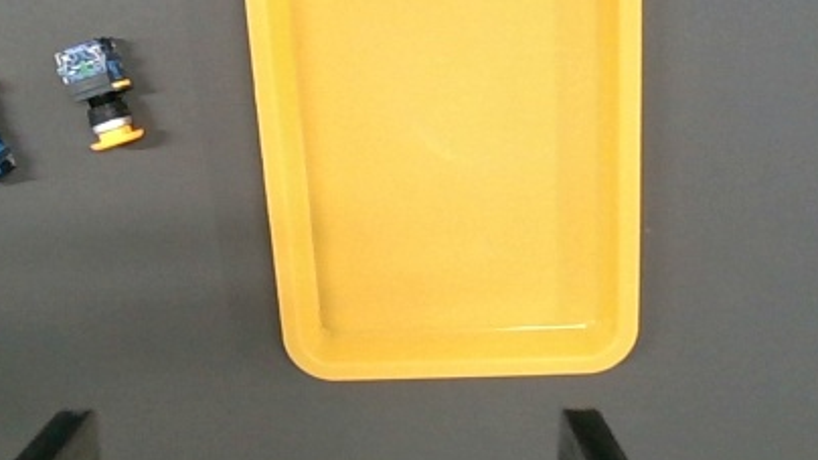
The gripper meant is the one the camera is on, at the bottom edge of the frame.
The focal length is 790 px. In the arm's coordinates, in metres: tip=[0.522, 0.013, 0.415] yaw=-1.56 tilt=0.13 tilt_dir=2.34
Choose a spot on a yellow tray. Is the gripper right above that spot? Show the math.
Yellow tray: pixel (448, 65)
Where the gripper would land: (400, 124)
Error right in the picture ≈ 0.034 m
Error up in the picture ≈ 0.043 m
Picture right, in the arm's axes = (cos(yaw), sin(yaw)) = (cos(-1.56), sin(-1.56)) = (0.011, -1.000)
Picture up, in the arm's axes = (-sin(yaw), cos(yaw)) = (1.000, 0.011)
Move = error right × picture right + error up × picture up = 0.034 × (0.011, -1.000) + 0.043 × (1.000, 0.011) = (0.043, -0.034) m
Goal = tip + move = (0.522, 0.013) + (0.043, -0.034) = (0.565, -0.021) m
Distance to move = √(0.043² + (-0.034)²) = 0.055 m
Lined up (within 0.02 m)? 0.055 ≥ 0.02, so no
